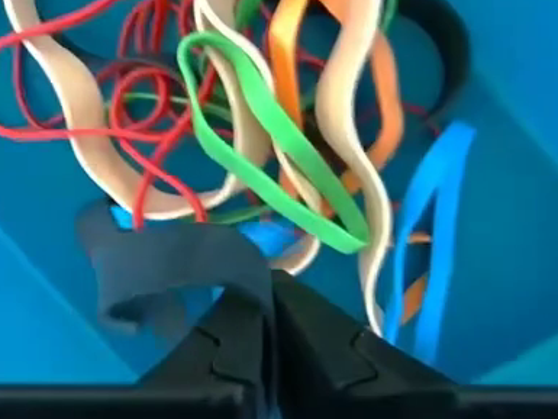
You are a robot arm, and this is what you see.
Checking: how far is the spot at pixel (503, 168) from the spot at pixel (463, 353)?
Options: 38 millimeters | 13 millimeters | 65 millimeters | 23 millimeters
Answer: 65 millimeters
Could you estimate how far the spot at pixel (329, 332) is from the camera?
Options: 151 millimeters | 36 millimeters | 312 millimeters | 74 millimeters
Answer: 74 millimeters
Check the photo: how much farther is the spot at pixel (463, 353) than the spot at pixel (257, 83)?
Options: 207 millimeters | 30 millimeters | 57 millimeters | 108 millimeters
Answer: 57 millimeters
